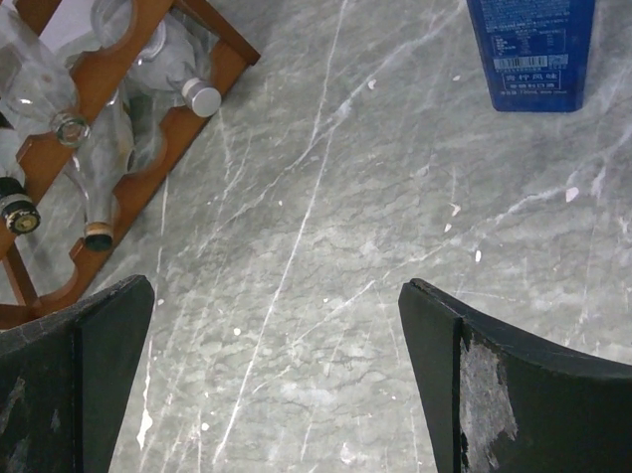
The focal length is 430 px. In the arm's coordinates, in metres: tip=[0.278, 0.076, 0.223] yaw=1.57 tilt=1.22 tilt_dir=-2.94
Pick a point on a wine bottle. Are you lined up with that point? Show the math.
Wine bottle: at (162, 71)
Spot straight below the gripper: (427, 329)
Error right in the picture ≈ -0.238 m
Error up in the picture ≈ 0.279 m
Picture right, in the arm's axes = (cos(yaw), sin(yaw)) = (cos(1.57), sin(1.57)) = (0.001, 1.000)
Picture up, in the arm's axes = (-sin(yaw), cos(yaw)) = (-1.000, 0.001)
Move = error right * picture right + error up * picture up = -0.238 * (0.001, 1.000) + 0.279 * (-1.000, 0.001) = (-0.279, -0.238) m
Goal = tip + move = (0.278, 0.076) + (-0.279, -0.238) = (-0.001, -0.162) m
Length of the move = sqrt((-0.279)^2 + (-0.238)^2) = 0.367 m
Lined up (within 0.02 m)? 0.367 >= 0.02, so no
